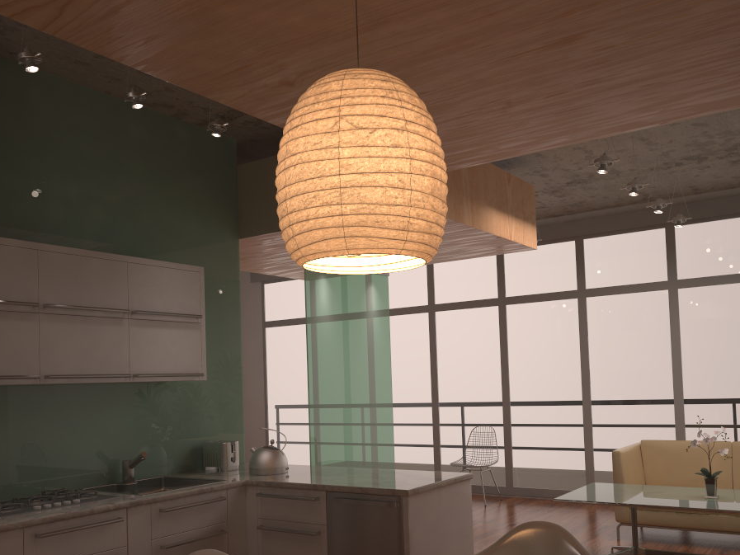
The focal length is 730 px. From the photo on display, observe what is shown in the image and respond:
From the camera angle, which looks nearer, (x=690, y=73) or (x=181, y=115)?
(x=690, y=73)

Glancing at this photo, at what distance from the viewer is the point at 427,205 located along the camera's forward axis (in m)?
1.64

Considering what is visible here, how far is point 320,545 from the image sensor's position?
13.4ft

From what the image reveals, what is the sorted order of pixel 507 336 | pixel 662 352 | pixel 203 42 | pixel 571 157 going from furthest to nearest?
pixel 507 336
pixel 662 352
pixel 571 157
pixel 203 42

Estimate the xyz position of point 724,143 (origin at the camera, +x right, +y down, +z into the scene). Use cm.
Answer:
(300, -113, 626)

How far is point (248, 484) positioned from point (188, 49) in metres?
2.63

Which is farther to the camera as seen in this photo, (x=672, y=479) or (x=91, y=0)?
(x=672, y=479)

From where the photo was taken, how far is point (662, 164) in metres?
6.83

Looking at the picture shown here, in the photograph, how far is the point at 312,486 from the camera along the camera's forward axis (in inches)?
163

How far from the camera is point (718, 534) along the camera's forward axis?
6327mm

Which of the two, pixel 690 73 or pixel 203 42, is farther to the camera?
pixel 690 73

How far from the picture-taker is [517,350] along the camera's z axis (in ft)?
29.4

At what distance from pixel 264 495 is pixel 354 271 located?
9.15 ft

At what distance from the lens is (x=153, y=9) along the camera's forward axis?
2.64 m

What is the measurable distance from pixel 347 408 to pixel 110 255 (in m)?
3.01

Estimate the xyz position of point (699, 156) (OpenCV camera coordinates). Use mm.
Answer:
(2948, -1074, 6614)

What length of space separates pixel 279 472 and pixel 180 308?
4.07 feet

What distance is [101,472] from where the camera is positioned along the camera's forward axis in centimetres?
444

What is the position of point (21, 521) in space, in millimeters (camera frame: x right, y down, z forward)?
(-1603, 1121, 3272)

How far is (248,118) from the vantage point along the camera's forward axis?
5366 millimetres

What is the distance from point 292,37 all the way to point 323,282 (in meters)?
3.81

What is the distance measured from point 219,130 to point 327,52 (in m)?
1.53

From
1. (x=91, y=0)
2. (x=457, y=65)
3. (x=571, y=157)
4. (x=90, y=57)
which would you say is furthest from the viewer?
(x=571, y=157)
